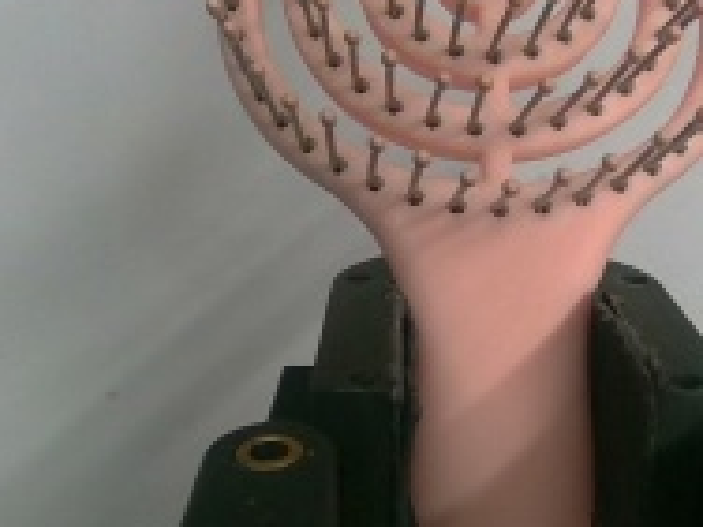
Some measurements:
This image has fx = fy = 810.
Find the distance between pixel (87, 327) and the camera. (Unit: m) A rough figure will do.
Approximately 0.17 m.
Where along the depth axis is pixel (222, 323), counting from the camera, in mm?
I'd say 176 mm.
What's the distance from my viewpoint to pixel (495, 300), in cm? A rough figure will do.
It's 8 cm away.
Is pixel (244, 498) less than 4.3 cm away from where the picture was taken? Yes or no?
no
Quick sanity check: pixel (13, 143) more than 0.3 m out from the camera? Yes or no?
no
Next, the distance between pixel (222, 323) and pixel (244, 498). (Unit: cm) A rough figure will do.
Around 11 cm.
